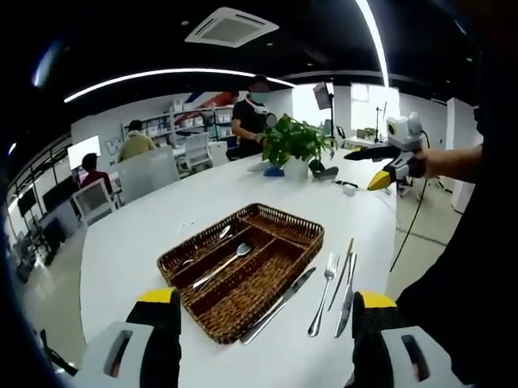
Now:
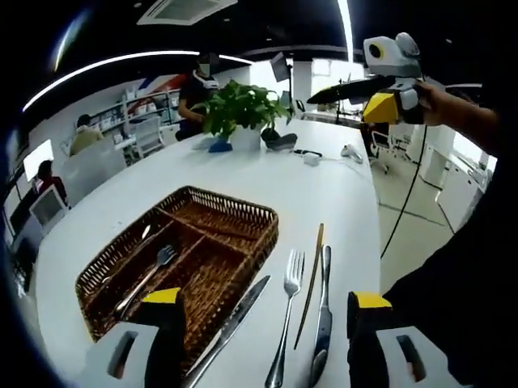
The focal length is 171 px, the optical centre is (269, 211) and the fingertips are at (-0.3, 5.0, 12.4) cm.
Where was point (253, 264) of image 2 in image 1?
[307, 258]
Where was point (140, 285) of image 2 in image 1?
[221, 268]
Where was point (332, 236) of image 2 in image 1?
[358, 247]
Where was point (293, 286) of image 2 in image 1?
[331, 273]
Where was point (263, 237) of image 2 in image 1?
[314, 242]
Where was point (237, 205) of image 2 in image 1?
[296, 220]
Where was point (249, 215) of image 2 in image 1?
[304, 228]
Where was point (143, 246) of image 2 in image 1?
[228, 240]
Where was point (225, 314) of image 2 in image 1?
[286, 287]
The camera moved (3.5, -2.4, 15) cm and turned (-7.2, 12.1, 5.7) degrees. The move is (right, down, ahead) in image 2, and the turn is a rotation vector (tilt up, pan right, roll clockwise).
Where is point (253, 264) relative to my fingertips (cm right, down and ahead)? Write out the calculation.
In image 1: (307, 258)
Lens distortion: small
Without the rotation = (307, 258) rotated by (7.2, -12.1, -5.7) degrees = (273, 233)
Parallax in y = 233 - 264 = -31 px
Pixels from centre = 233 - 211 = 22 px
Depth = (focal length * move down - pixels from centre * move ahead) / parallax = (171 * (-2.4) - 22 * 15) / (-31) = (-410.4 - 330) / (-31) = -740.4 / (-31) = 23.9 cm
Right of the camera: about -2.3 cm
Down from the camera: about 7.8 cm
Offset = (right, down, depth) - fingertips = (-2.3, 7.8, 23.9) - (-0.3, 5.0, 12.4) = (-2.0, 2.8, 11.5) cm
Would closing now pinch that exact spot? no
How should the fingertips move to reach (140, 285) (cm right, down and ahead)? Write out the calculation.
In image 1: (221, 268)
Lens distortion: too large to triangulate
Depth: about 19.8 cm
Right of the camera: about -20.8 cm
Down from the camera: about 12.0 cm
Offset = (right, down, depth) - fingertips = (-20.8, 12.0, 19.8) - (-0.3, 5.0, 12.4) = (-20.5, 7.0, 7.4) cm
Would closing now pinch that exact spot? no
